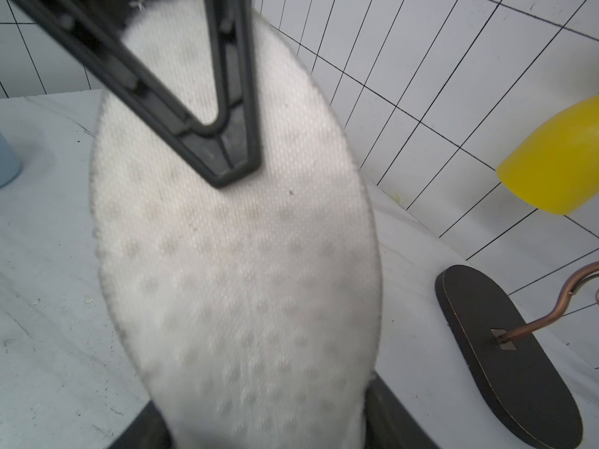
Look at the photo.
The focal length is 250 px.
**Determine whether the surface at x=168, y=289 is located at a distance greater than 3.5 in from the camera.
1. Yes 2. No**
2. No

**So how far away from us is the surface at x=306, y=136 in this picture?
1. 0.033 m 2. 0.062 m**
2. 0.062 m

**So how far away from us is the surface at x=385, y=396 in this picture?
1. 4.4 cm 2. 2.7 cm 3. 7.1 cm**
3. 7.1 cm

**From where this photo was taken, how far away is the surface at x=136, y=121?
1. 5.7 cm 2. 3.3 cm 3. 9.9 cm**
1. 5.7 cm

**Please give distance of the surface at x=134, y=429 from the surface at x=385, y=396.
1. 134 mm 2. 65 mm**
2. 65 mm

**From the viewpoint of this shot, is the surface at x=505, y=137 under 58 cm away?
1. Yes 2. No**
1. Yes

